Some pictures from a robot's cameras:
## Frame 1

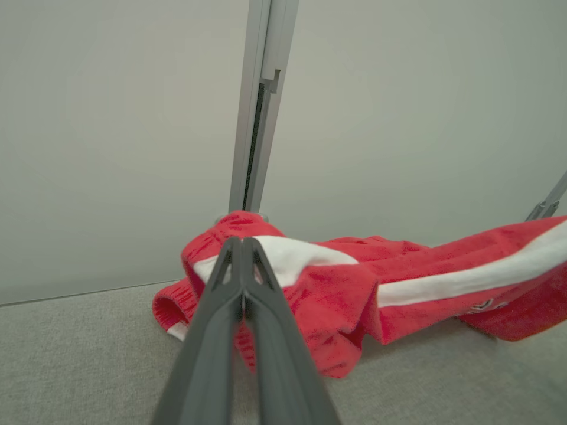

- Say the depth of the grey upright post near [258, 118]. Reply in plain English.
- The depth is 49.8 cm.
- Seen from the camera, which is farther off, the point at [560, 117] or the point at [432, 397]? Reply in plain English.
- I'd go with the point at [560, 117].
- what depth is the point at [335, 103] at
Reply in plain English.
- The point at [335, 103] sits about 52.2 cm away.
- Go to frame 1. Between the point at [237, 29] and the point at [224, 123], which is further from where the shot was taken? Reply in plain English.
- The point at [224, 123] is deeper.
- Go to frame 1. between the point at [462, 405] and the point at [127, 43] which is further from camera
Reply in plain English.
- The more distant is the point at [127, 43].
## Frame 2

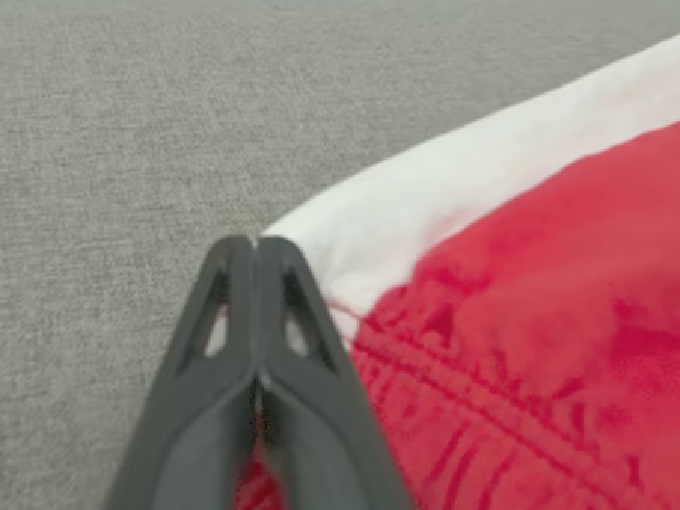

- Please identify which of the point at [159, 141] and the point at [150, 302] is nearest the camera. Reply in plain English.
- The point at [150, 302].
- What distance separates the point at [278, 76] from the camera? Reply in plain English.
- About 21.6 cm from the camera.
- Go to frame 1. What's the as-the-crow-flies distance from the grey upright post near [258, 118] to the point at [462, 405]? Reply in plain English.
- It comes to 44.8 cm.
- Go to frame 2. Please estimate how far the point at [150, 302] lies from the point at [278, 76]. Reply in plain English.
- Close to 9.8 cm.
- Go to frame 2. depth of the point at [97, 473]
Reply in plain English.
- I'd estimate 11.7 cm.
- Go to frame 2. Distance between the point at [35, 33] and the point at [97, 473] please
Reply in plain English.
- Around 15.1 cm, point to point.
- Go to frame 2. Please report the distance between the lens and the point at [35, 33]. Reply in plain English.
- It's 21.5 cm away.
